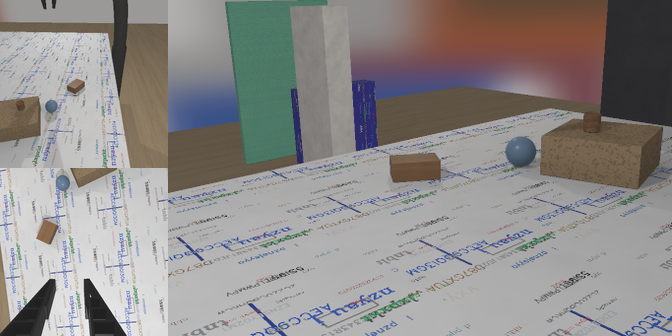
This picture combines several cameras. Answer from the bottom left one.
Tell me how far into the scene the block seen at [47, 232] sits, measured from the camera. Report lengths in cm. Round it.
40cm
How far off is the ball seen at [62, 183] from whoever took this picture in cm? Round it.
38cm
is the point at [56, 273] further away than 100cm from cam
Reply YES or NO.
NO
